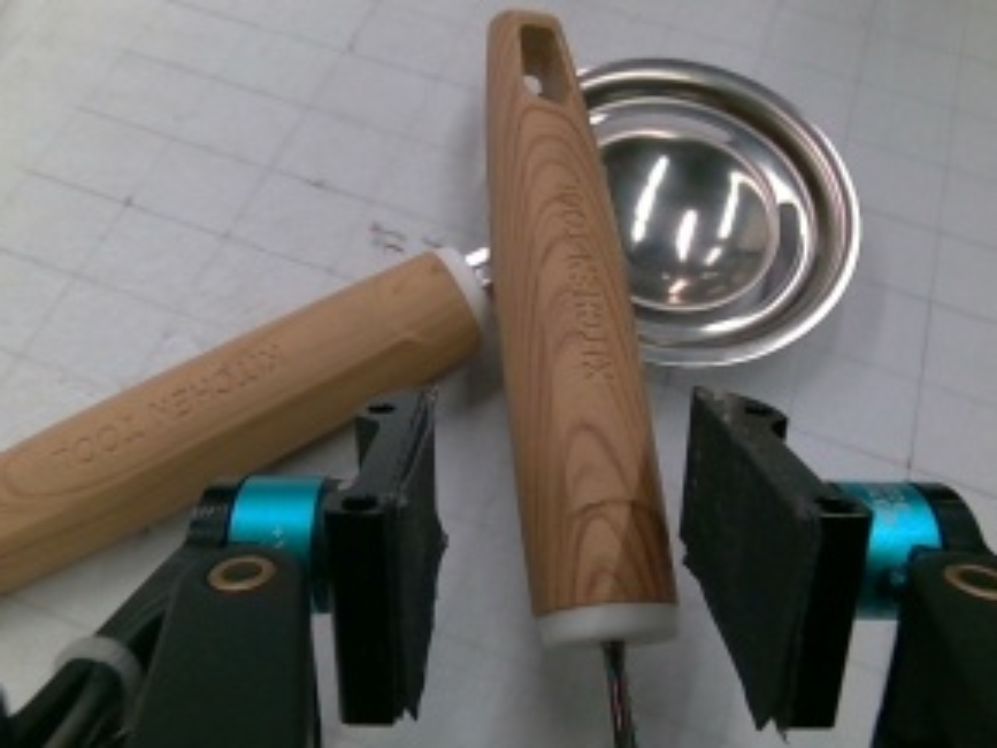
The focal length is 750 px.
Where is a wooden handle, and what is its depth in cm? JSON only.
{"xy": [125, 460], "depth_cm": 11.8}
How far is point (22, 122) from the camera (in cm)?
16.6
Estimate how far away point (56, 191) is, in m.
0.16
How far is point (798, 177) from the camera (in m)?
0.15
